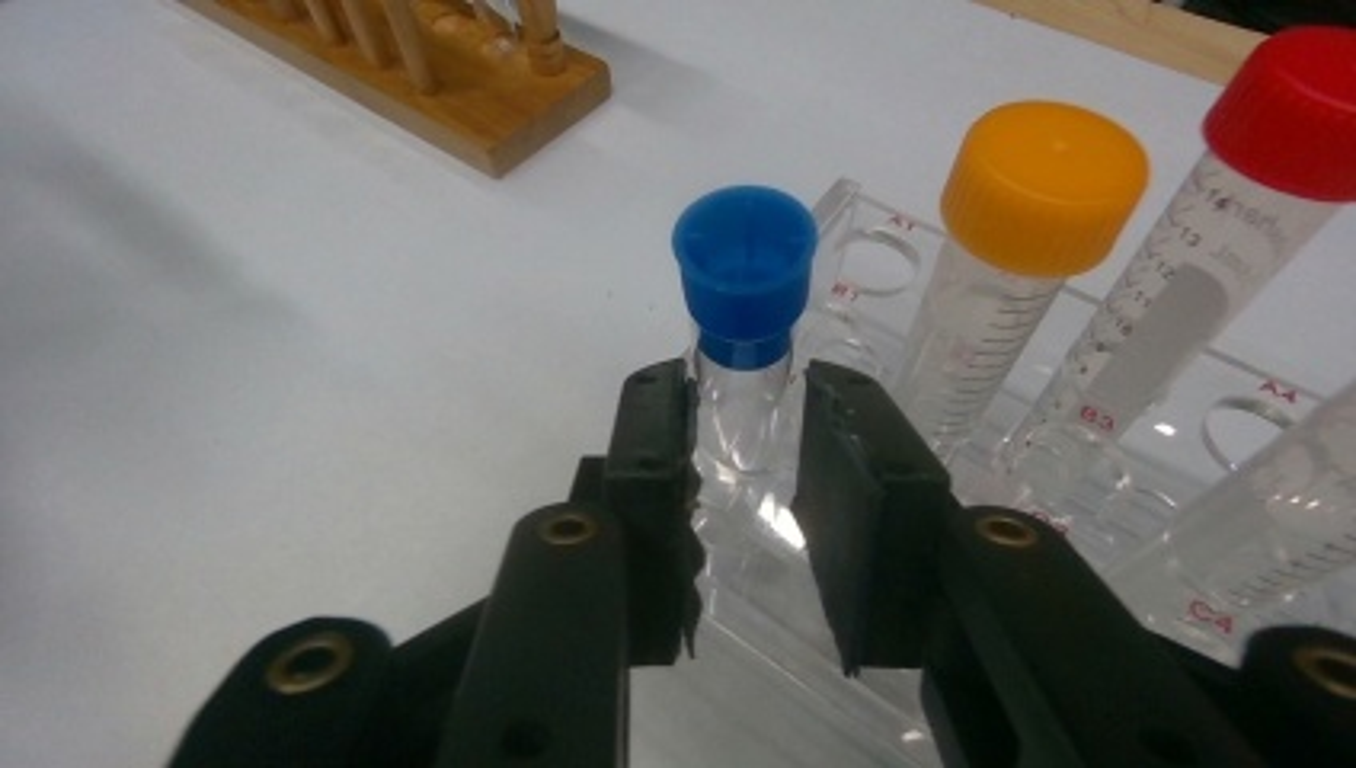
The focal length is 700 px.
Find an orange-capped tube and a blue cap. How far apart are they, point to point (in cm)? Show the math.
Orange-capped tube: at (1047, 180), depth ≈ 7.7 cm
Blue cap: at (746, 235), depth ≈ 6.6 cm
Difference across the image ≈ 3.6 cm
Depth difference = 7.7 - 6.6 = 1.1 cm
Total distance = √(difference across the image² + depth difference²) = √(3.6² + 1.1²) = 3.8 cm
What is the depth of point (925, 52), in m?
0.305
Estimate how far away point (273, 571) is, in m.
0.178
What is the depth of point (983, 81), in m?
0.292
